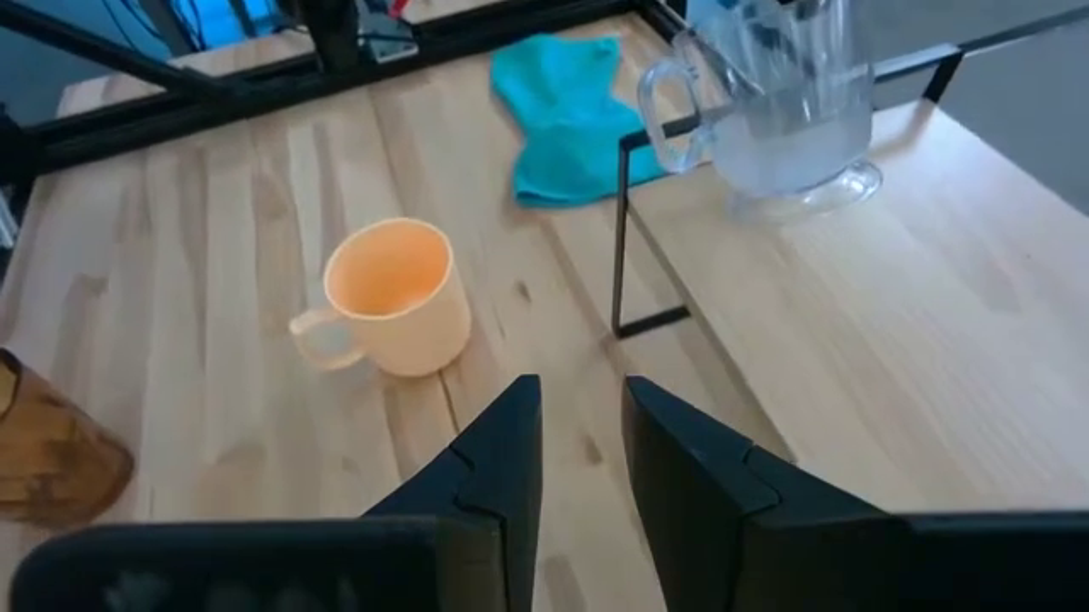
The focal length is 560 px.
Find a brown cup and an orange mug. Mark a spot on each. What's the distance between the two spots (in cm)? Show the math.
Brown cup: at (65, 461), depth: about 33.8 cm
Orange mug: at (395, 291), depth: about 41.7 cm
Offset in the image plane: about 21.2 cm
Depth offset = 41.7 - 33.8 = 7.9 cm
Total distance = sqrt(offset in the image plane^2 + depth offset^2) = sqrt(21.2^2 + 7.9^2) = 22.6 cm
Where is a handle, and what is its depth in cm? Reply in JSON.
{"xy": [315, 317], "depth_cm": 36.1}
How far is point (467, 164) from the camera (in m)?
0.556
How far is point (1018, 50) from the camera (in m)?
1.998
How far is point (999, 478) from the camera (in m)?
0.200
